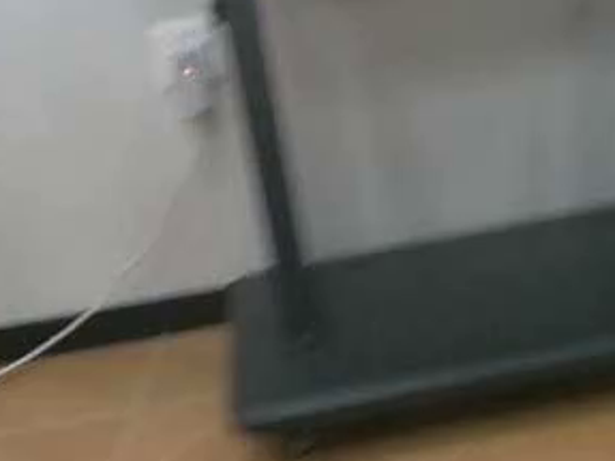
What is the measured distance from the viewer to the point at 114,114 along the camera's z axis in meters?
1.174

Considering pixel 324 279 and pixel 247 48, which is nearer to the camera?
pixel 247 48

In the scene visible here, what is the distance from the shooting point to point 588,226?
44.33 inches

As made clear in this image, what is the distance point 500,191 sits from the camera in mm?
1208

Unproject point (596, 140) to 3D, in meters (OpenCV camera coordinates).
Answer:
(0.413, -0.127, 1.192)

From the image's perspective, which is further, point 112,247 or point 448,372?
point 112,247

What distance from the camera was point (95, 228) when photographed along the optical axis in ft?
3.987

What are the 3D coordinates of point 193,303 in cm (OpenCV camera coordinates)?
(-16.8, 11.1, 124.6)

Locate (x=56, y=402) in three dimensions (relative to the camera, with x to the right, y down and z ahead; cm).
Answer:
(-33.1, 22.8, 109.9)

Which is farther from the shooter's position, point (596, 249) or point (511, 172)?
point (511, 172)

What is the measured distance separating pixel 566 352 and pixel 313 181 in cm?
50.3

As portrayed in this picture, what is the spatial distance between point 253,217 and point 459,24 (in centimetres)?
38.5

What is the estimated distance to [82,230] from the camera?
1.216 metres

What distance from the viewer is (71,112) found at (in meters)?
1.173

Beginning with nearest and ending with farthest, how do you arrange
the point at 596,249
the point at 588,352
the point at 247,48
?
the point at 588,352 < the point at 247,48 < the point at 596,249

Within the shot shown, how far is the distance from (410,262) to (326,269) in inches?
4.49

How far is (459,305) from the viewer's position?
0.945m

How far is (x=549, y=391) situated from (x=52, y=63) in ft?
2.529

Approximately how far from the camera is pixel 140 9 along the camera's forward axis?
1.140m

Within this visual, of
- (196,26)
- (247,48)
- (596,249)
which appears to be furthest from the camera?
(196,26)

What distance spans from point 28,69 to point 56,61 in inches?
1.56

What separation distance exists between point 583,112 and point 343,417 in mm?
634

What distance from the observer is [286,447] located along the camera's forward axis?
858 millimetres
